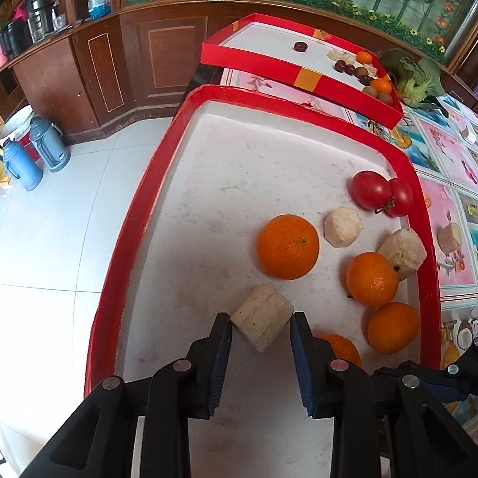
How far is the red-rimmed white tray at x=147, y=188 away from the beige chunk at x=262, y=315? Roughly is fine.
about 0.09m
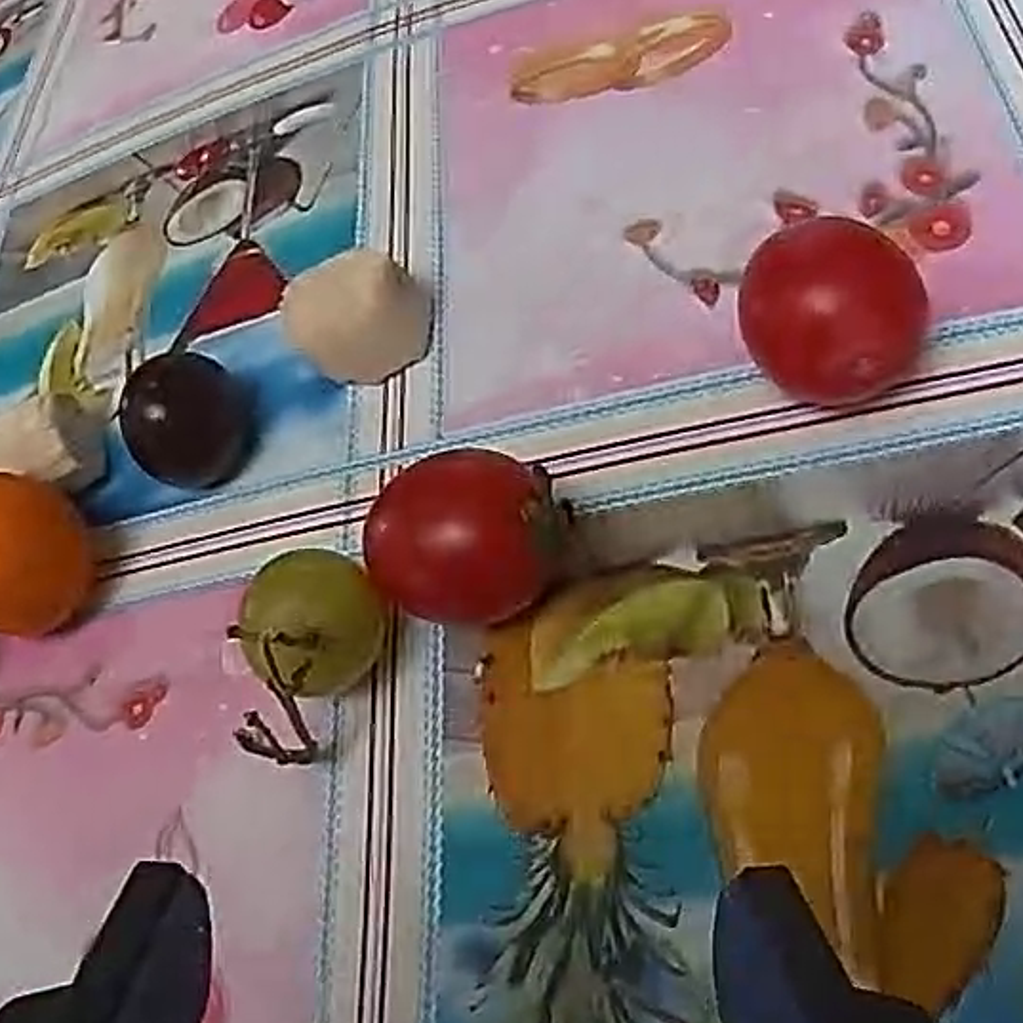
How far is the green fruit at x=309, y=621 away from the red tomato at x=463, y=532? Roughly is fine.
about 0.03m
